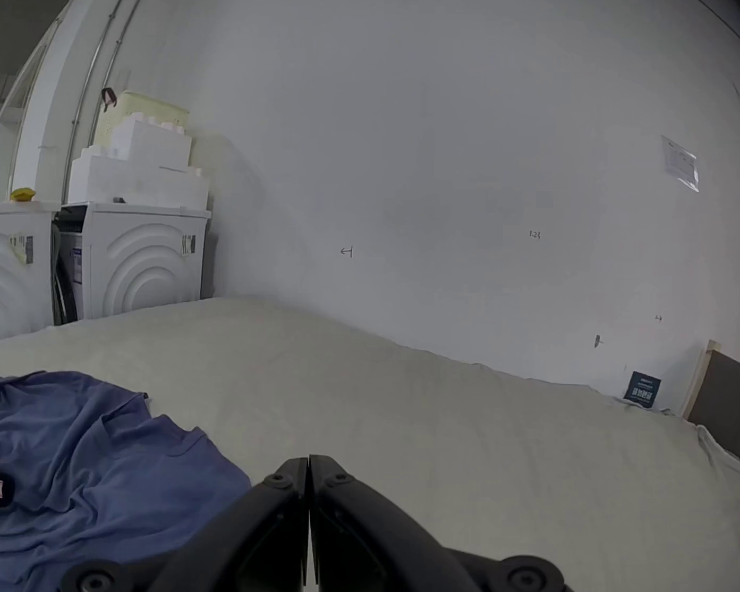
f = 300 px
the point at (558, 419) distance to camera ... 61.7 cm
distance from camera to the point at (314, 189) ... 110.9 cm
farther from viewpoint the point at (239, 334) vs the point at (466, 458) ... the point at (239, 334)
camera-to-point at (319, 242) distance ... 112.6 cm
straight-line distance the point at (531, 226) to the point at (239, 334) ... 97.2 cm
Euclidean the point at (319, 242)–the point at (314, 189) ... 20.9 cm
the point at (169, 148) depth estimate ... 87.8 cm
